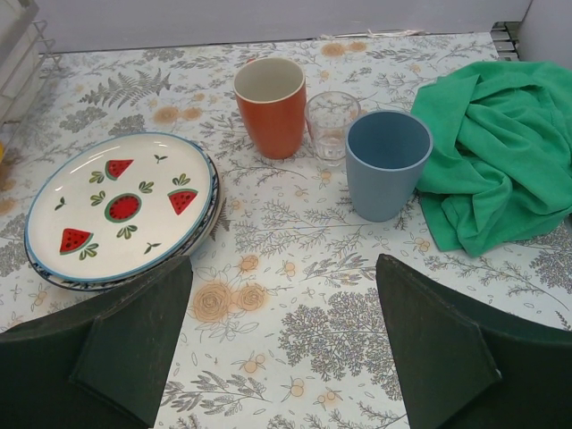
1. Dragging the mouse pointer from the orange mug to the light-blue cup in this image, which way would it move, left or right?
right
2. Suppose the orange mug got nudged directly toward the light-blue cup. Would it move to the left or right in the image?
right
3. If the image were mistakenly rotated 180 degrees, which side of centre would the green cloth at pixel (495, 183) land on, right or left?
left
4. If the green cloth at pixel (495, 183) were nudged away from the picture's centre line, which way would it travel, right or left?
right
